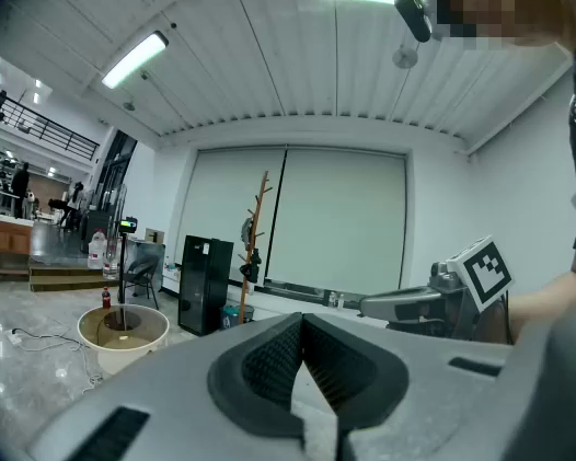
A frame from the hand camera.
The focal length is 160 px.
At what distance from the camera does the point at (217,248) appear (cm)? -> 160.5 centimeters
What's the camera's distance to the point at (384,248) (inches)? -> 73.1 inches
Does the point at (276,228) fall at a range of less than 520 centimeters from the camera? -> yes
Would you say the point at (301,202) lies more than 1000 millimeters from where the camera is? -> yes
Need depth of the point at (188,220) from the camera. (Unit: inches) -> 101.9 inches
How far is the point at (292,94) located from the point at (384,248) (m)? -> 2.221 meters
